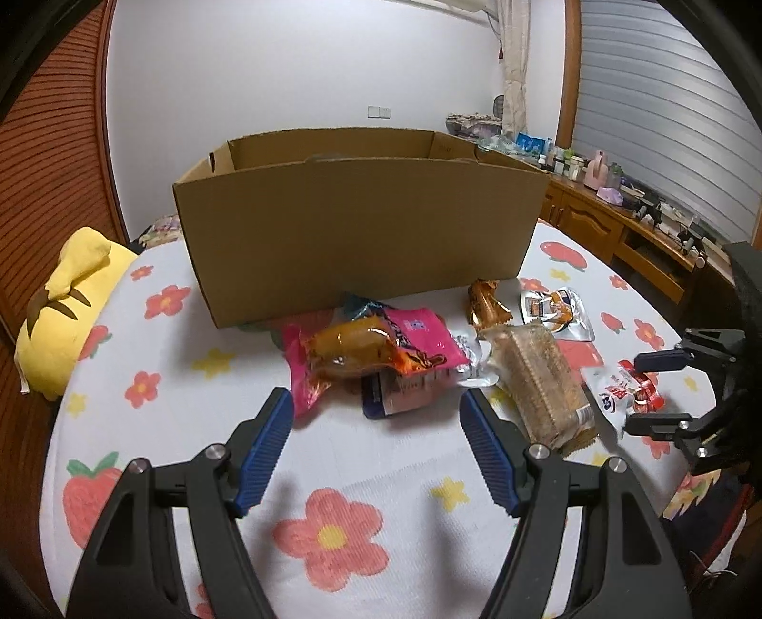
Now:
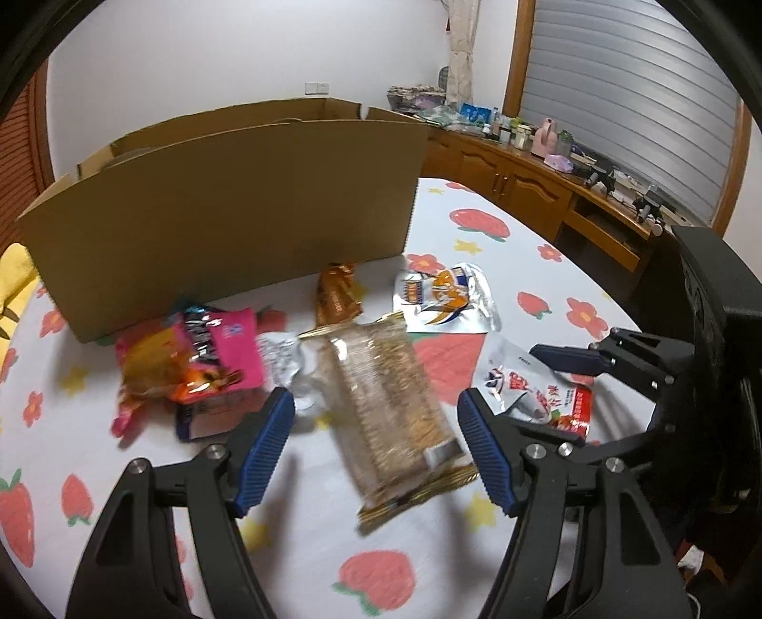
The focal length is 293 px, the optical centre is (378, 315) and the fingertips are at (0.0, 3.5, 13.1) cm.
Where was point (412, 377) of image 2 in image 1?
[561, 362]
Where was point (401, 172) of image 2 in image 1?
[524, 211]
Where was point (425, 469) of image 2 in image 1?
[576, 424]
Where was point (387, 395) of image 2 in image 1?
[551, 372]
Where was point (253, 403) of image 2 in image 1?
[443, 383]
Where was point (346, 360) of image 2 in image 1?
[522, 348]
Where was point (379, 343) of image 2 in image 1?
[539, 337]
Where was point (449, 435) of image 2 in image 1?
[587, 402]
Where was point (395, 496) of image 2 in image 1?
[558, 446]
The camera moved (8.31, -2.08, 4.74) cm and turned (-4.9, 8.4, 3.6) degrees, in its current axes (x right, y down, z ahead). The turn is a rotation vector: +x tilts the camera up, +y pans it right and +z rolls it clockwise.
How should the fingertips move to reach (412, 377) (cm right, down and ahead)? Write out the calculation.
In image 1: (561, 362)
Lens distortion: too large to triangulate
Depth ≈ 14.0 cm
Right of the camera = (x − centre x) × depth ÷ focal length = (412 − 378) × 14.0 ÷ 293 = 1.6 cm
Down from the camera = (y − centre y) × depth ÷ focal length = (377 − 315) × 14.0 ÷ 293 = 3.0 cm
From the fingertips = (right, down, depth) − fingertips = (1.6, 3.0, 14.0) − (0.0, 3.5, 13.1) = (1.6, -0.5, 0.9) cm
If I closed now, would that point be between the fingertips? maybe
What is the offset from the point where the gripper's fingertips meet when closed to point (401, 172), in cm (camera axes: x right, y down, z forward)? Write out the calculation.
In image 1: (524, 211)
Lens distortion: too large to triangulate
Depth ≈ 19.5 cm
Right of the camera ≈ 1.6 cm
Down from the camera ≈ -10.4 cm
From the fingertips = (right, down, depth) − fingertips = (1.6, -10.4, 19.5) − (0.0, 3.5, 13.1) = (1.6, -13.9, 6.4) cm
If I closed now, would that point be between the fingertips? no
